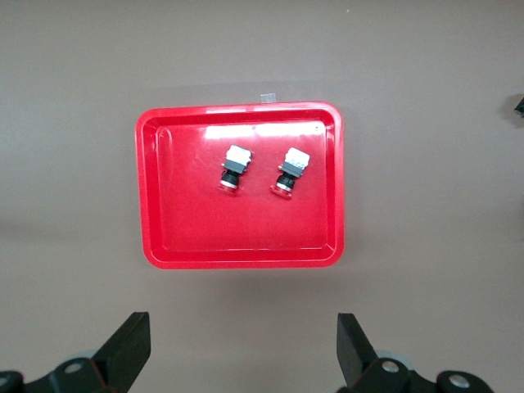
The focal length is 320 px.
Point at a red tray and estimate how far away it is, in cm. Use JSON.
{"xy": [246, 229], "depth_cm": 54.1}
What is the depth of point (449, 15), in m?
0.49
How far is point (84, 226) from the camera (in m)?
0.56
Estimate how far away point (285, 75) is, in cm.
51.2
